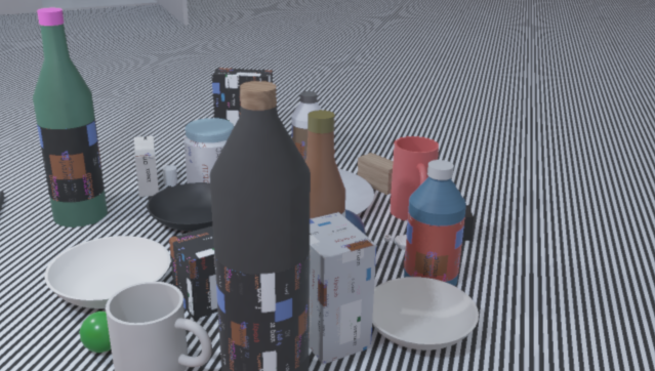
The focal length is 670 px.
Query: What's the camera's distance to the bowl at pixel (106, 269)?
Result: 86.6 centimetres.
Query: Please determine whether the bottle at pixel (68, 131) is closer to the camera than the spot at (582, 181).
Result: Yes.
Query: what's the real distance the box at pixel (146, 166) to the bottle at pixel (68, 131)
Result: 15.5 centimetres.
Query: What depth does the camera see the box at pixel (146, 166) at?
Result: 104.8 centimetres.
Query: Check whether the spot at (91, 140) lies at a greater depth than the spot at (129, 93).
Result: No.
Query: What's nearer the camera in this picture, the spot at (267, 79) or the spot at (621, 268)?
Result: The spot at (621, 268).
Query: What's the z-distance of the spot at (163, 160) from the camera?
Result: 120.0 centimetres.
